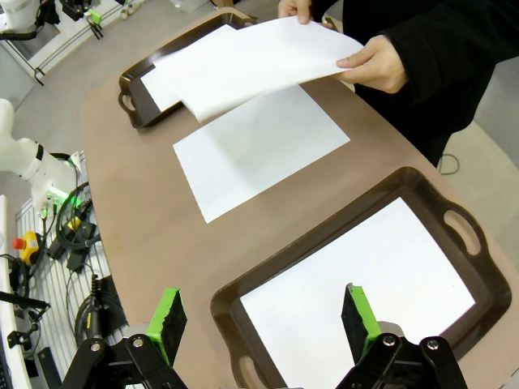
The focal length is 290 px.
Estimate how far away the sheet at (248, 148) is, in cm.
56.7
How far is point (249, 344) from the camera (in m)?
0.399
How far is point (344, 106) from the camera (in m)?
0.538
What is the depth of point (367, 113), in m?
0.520
